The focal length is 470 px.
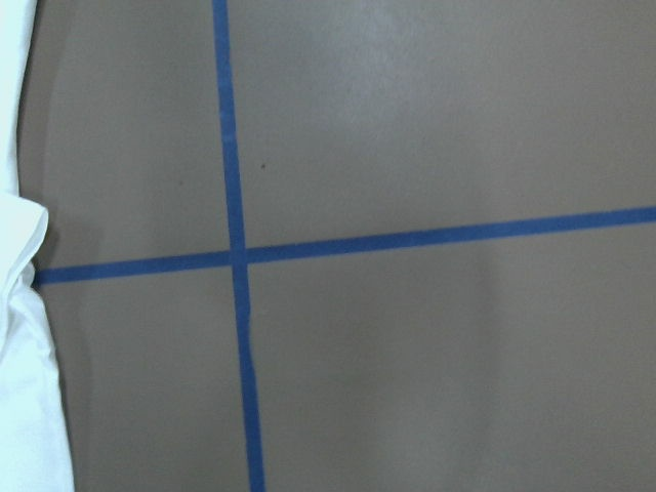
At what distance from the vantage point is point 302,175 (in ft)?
0.987

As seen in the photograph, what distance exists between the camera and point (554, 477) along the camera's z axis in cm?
27.9

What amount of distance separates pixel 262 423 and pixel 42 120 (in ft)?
0.800

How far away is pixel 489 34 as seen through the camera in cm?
30.4

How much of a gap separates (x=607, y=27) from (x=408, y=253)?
0.193 meters

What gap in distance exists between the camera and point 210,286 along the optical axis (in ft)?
0.975

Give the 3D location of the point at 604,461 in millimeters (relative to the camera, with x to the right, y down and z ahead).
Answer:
(162, 128, 279)

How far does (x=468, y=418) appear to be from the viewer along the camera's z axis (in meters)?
0.284

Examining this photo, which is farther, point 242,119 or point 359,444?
point 242,119

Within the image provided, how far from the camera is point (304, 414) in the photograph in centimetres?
28.8

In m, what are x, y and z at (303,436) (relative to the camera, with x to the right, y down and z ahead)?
(-0.015, 0.116, 0.287)

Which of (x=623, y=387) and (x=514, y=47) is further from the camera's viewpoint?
(x=514, y=47)

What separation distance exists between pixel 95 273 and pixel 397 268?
0.191 m

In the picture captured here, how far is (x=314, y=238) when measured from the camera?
0.297m

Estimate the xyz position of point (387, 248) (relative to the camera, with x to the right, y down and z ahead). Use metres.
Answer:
(0.036, 0.003, 0.295)

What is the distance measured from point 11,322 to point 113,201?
3.94 inches

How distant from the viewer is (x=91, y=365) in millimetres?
297

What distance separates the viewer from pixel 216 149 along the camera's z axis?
1.000 ft

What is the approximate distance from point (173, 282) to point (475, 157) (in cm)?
20.5

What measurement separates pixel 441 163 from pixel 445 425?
0.526 ft
